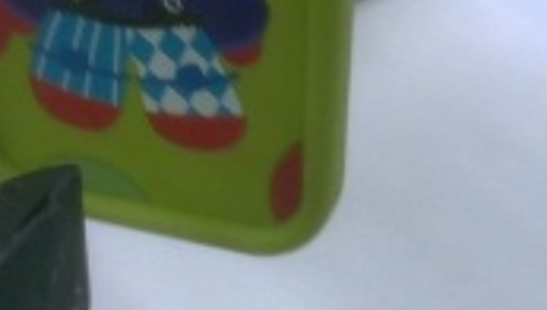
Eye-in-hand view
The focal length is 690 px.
distance camera pixel (399, 131)
A: 0.416 meters
B: 0.296 meters

B

Relative to the camera, is pixel (441, 229) farther off than pixel (403, 124)?
A: Yes
B: No

B

Report the point-to-point distance between pixel (485, 216) and pixel (441, 7).
A: 0.272 meters
B: 0.148 meters
C: 0.080 meters

B

How much extra distance from the camera does pixel (441, 7) have compared with pixel (134, 254)?
A: 0.095 meters
B: 0.055 meters
C: 0.032 meters

A

I want to know how far pixel (485, 216) is from the camera.
A: 0.151 meters
B: 0.711 meters
C: 0.424 meters
D: 0.253 meters

D

